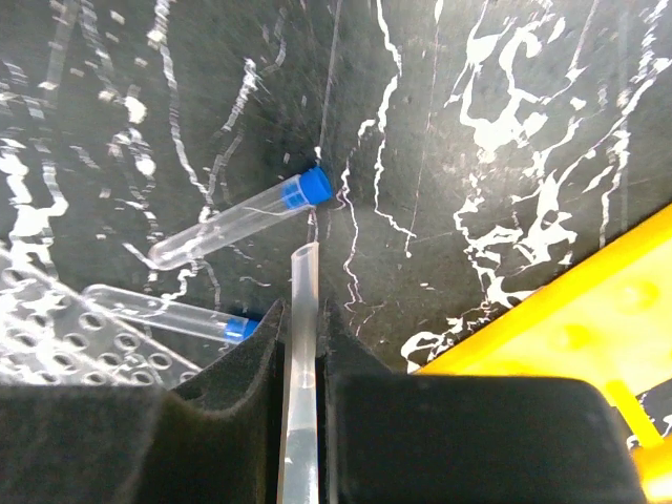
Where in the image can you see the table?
[471, 105]

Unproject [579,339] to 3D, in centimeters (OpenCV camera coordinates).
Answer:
(10.6, 3.8, 19.9)

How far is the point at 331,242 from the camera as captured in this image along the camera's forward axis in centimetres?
19.4

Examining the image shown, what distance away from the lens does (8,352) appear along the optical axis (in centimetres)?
23.6

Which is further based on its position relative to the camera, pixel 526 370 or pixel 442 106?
pixel 526 370

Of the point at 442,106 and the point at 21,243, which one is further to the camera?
the point at 21,243

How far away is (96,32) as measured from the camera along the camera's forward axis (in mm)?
154

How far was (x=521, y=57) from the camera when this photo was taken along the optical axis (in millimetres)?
154

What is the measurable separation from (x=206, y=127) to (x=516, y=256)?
0.14 meters

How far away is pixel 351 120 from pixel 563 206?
91mm

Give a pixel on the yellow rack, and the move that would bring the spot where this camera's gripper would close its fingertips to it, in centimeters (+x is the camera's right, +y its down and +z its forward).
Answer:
[639, 305], offset (13.6, 0.3, 4.0)

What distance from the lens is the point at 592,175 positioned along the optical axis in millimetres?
175

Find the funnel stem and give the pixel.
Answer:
(303, 268)

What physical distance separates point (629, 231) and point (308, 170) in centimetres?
13.2

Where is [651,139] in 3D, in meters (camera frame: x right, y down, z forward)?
(0.115, -0.041, 0.167)

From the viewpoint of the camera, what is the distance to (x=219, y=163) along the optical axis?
17.7 cm

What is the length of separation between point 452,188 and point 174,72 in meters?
0.11

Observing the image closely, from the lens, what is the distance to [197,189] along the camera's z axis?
0.604 feet

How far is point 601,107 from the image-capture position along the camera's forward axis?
6.35 inches

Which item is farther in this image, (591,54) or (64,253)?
(64,253)
